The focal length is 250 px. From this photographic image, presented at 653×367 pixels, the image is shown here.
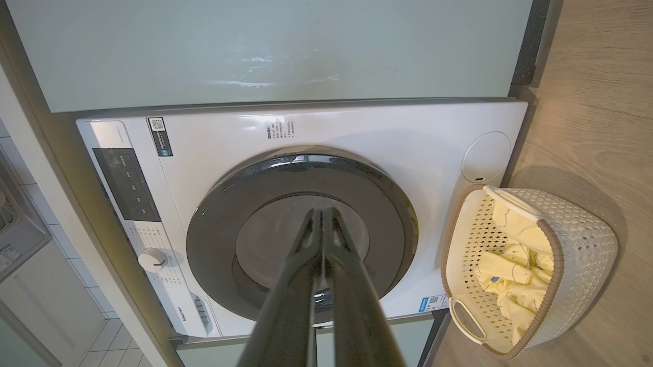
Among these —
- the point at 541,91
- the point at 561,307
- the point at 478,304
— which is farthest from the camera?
the point at 478,304

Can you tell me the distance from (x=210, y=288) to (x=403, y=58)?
58.6 cm

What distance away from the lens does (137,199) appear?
0.453 metres

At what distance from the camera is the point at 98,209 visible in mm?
462

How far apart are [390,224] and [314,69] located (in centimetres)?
32.9

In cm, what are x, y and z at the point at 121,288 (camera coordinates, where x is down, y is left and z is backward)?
(21.9, 41.9, -50.6)

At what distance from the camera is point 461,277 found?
1.888ft

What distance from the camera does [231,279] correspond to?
1.834 feet

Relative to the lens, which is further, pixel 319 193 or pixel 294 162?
pixel 319 193

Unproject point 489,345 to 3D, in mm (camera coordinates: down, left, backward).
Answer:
(304, -311, -453)

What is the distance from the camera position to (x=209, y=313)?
2.014 feet

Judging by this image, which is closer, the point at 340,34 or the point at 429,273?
the point at 340,34

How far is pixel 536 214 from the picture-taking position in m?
0.350

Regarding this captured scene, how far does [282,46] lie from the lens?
375mm

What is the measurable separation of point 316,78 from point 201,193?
0.292 metres

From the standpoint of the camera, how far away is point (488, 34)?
404 mm

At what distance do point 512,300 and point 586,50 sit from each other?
45.3 centimetres

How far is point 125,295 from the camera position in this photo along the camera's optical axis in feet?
1.694

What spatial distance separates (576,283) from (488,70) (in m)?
0.361

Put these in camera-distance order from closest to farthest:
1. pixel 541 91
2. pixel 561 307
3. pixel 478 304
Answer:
pixel 561 307
pixel 541 91
pixel 478 304

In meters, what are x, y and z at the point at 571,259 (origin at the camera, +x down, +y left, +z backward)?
(0.102, -0.332, -0.319)

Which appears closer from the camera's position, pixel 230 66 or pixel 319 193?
pixel 230 66

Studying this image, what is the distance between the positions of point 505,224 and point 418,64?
326 mm
